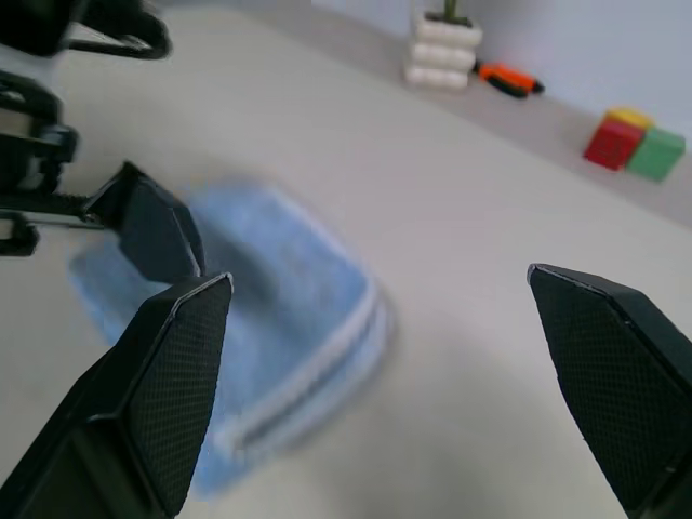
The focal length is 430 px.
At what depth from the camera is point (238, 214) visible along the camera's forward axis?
0.291 m

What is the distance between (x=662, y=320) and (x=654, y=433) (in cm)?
1.8

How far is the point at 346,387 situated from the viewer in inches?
8.52

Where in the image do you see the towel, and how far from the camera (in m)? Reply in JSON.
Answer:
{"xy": [282, 346], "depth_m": 0.212}

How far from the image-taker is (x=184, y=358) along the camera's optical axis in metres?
0.074

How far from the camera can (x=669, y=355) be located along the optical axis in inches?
2.43

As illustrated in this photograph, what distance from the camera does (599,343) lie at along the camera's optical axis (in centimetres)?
7.5

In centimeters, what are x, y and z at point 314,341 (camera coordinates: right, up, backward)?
(-1.5, -4.1, -21.5)

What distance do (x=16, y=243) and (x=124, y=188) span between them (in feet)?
0.147

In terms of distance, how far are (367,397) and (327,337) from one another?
0.036m

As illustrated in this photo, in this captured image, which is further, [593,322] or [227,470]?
[227,470]

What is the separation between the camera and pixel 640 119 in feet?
1.545

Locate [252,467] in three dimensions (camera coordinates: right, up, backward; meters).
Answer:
(-0.039, -0.090, -0.182)

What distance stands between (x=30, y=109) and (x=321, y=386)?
0.532 feet

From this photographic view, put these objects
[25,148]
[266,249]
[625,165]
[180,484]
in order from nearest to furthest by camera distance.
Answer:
[180,484]
[25,148]
[266,249]
[625,165]

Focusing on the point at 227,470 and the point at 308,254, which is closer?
the point at 227,470

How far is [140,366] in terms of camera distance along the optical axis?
0.062 meters

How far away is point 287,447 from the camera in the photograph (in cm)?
19.1
